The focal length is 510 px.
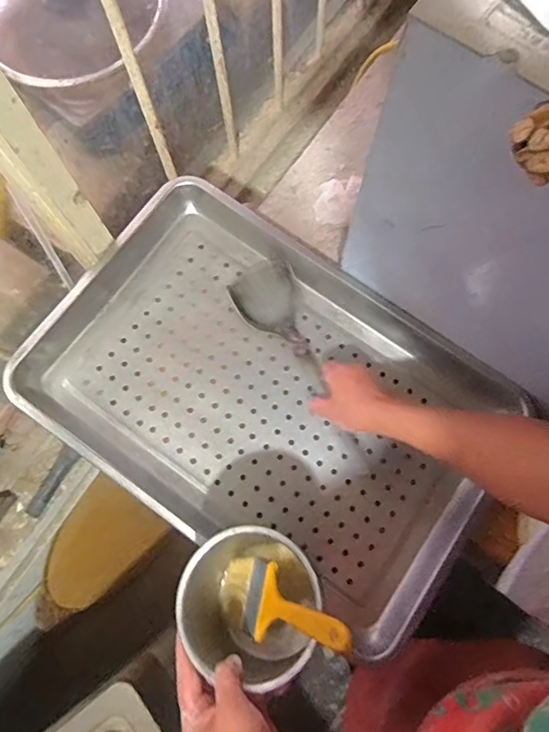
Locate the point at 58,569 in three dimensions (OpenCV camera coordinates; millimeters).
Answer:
(-445, 420, 1051)

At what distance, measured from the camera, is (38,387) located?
0.686 m

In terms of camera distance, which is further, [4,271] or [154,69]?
[4,271]

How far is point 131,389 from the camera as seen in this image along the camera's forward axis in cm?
70.0

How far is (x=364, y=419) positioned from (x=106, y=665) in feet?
3.924

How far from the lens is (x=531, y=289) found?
51.3cm

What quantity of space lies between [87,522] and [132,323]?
559 millimetres

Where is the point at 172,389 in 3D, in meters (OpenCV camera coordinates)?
(-0.139, 0.033, 0.701)

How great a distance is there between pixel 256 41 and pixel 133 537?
41.12 inches

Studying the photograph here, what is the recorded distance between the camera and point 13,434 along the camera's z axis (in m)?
0.866

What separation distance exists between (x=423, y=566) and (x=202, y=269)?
499mm

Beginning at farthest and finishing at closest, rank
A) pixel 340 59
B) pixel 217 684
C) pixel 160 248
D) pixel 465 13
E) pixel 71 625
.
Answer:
pixel 71 625
pixel 340 59
pixel 160 248
pixel 217 684
pixel 465 13

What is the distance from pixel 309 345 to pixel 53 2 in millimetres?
739

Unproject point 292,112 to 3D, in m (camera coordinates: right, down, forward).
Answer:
(0.035, -0.501, 1.016)

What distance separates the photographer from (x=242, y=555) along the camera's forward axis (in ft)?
1.892

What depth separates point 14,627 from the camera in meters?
1.108

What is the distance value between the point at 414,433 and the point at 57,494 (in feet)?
2.066

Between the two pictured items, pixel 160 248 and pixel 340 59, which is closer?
pixel 160 248

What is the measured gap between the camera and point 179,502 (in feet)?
2.174

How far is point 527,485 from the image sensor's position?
0.431 metres

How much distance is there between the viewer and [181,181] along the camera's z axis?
72.5 centimetres

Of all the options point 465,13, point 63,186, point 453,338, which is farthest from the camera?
point 453,338

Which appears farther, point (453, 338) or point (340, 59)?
point (340, 59)
